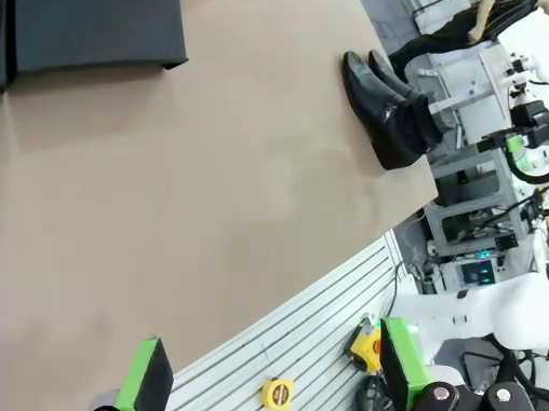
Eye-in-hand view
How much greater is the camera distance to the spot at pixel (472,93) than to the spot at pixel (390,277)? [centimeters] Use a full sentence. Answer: The distance from the camera to the spot at pixel (472,93) minus the distance to the spot at pixel (390,277) comes out to 125.9 cm.
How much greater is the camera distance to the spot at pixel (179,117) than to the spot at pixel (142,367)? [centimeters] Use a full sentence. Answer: The distance from the camera to the spot at pixel (179,117) minus the distance to the spot at pixel (142,367) comes out to 39.4 cm.
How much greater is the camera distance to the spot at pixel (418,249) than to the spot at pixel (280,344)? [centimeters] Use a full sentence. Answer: The distance from the camera to the spot at pixel (418,249) minus the distance to the spot at pixel (280,344) comes out to 208.9 cm.
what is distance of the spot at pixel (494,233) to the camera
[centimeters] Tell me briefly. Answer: The depth of the spot at pixel (494,233) is 265.3 cm.
